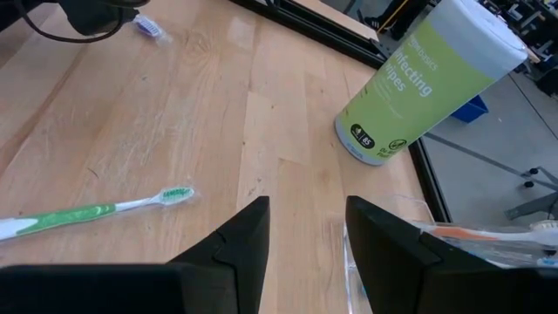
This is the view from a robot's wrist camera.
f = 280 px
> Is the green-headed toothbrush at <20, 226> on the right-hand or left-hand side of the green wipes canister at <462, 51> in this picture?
Left
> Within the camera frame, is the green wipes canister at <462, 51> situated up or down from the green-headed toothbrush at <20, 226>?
Up
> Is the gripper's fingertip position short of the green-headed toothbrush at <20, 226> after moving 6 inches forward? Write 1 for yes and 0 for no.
0
